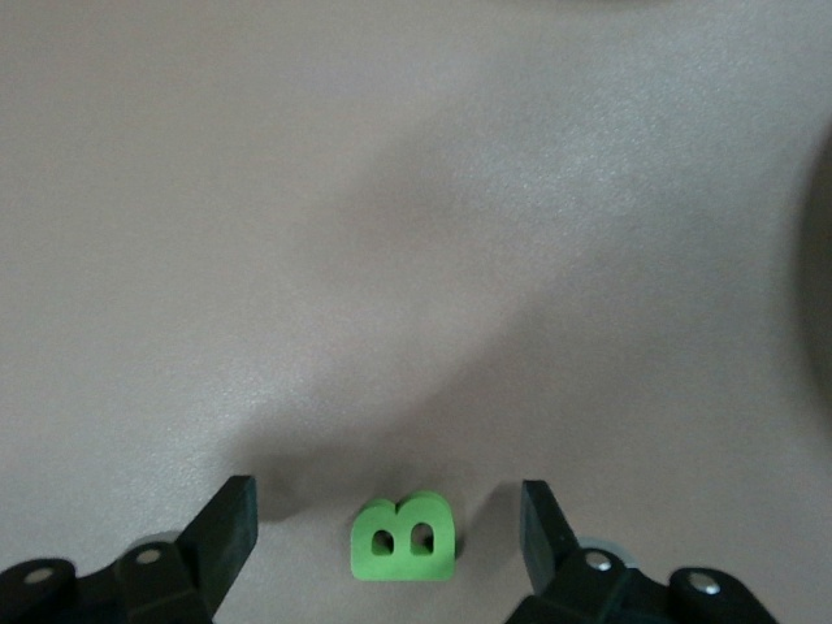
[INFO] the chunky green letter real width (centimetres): 3.1
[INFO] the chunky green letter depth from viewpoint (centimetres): 15.1
